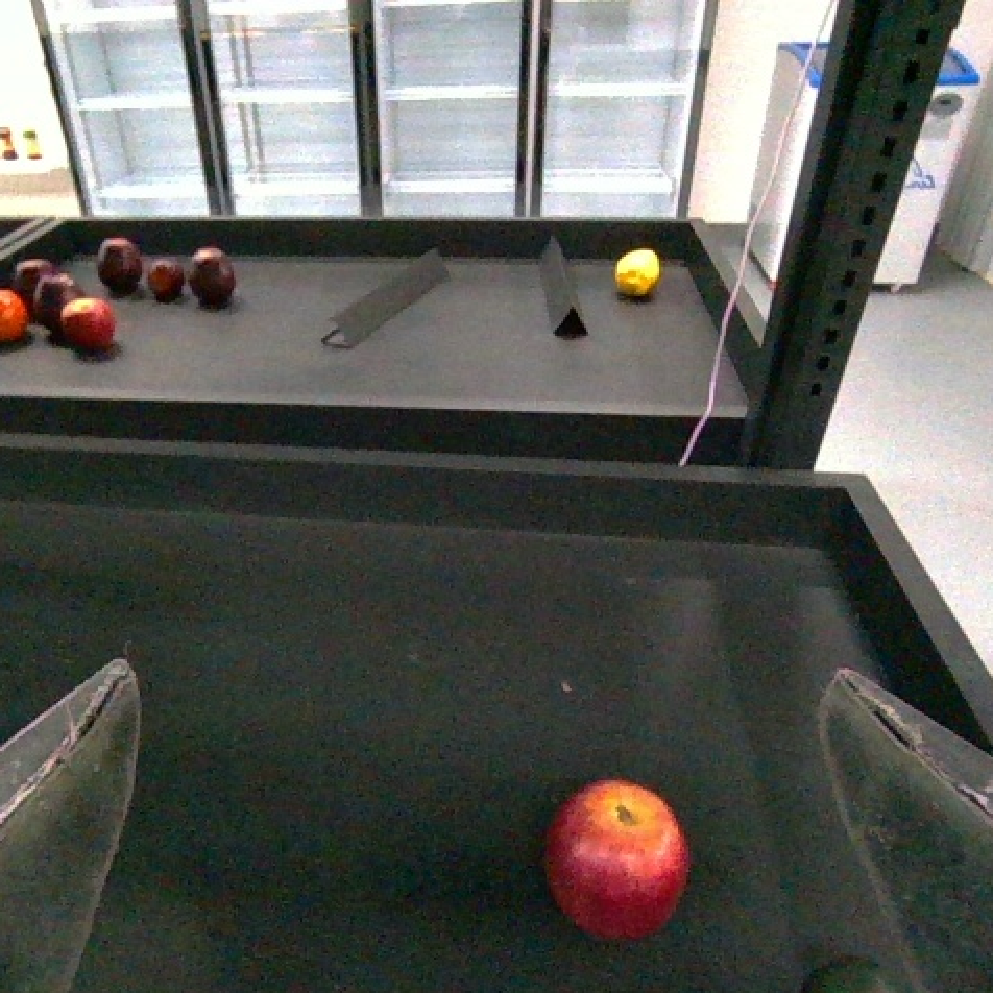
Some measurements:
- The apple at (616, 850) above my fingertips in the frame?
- No.
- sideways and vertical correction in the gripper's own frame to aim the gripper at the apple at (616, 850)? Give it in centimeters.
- The sideways and vertical offset from the gripper's axis to the apple at (616, 850) is 10.4 cm to the right and 32.1 cm down.
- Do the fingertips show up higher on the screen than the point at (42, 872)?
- Yes.
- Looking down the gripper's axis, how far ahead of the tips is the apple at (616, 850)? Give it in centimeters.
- Projected onto the approach axis, the distance from the fingertips to the apple at (616, 850) comes to 22.6 cm.
